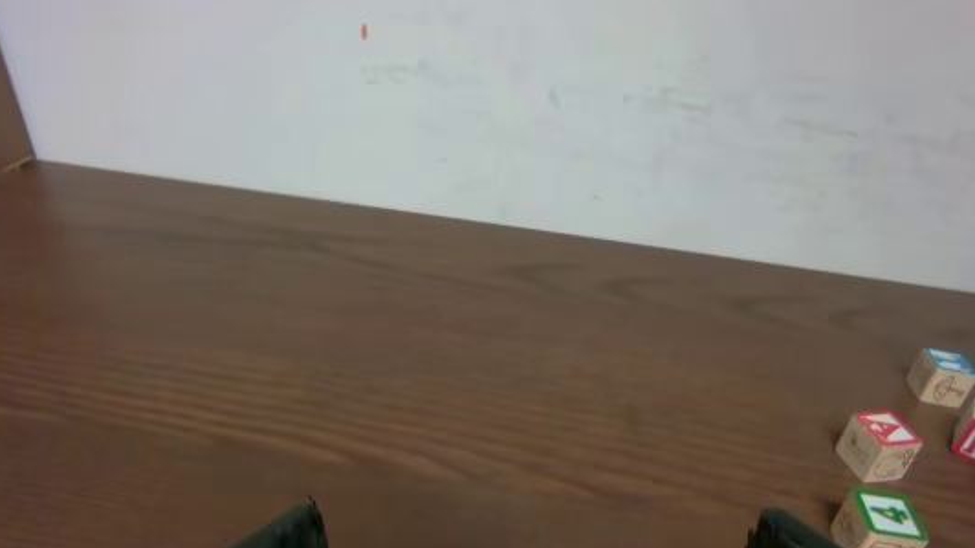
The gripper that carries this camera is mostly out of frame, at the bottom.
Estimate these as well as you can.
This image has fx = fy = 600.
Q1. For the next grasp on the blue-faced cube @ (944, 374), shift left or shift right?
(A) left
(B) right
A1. B

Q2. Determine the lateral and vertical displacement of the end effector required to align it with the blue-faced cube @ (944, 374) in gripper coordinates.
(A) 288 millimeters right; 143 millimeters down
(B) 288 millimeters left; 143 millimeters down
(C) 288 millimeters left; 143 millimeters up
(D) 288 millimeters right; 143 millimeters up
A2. A

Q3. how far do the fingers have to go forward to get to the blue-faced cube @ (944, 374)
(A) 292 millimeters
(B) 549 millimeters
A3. A

